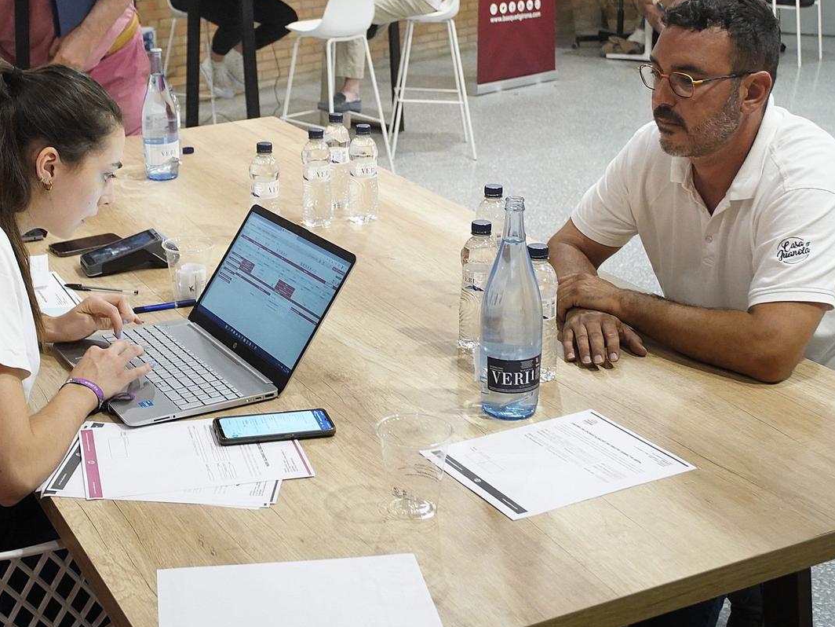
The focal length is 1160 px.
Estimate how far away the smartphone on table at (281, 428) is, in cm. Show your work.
Edges: (214, 432), (333, 422)
Physical size ≈ 16.6 cm
Apparent size = sqrt((333 - 214)^2 + (432 - 422)^2) = 119 px
Distance from the camera = focal length * physical size / apparent size = 1160 * 16.6 / 119 = 161.8 cm
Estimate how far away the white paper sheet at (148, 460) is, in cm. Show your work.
Edges: (52, 474), (279, 486)
Physical size ≈ 28.8 cm
Apparent size = sqrt((279 - 52)^2 + (486 - 474)^2) = 227 px
Distance from the camera = focal length * physical size / apparent size = 1160 * 28.8 / 227 = 147.2 cm
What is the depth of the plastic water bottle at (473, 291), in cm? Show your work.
Edges: (486, 219), (459, 350)
Physical size ≈ 22.1 cm
Apparent size = sqrt((486 - 459)^2 + (350 - 219)^2) = 134 px
Distance from the camera = focal length * physical size / apparent size = 1160 * 22.1 / 134 = 191.3 cm
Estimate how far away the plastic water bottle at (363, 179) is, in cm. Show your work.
Edges: (364, 123), (361, 224)
Physical size ≈ 23.0 cm
Apparent size = sqrt((364 - 361)^2 + (224 - 123)^2) = 101 px
Distance from the camera = focal length * physical size / apparent size = 1160 * 23.0 / 101 = 264.2 cm
